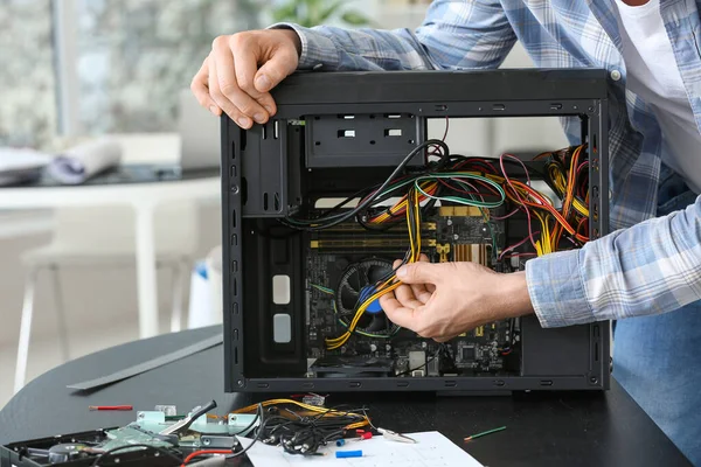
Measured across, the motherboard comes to 0.2 metres.
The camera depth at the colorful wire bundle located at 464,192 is 1.6 metres.
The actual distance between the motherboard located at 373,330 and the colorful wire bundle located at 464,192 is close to 0.2 metres.
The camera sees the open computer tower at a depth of 1.6 metres.
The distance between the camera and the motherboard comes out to 1.6 metres.
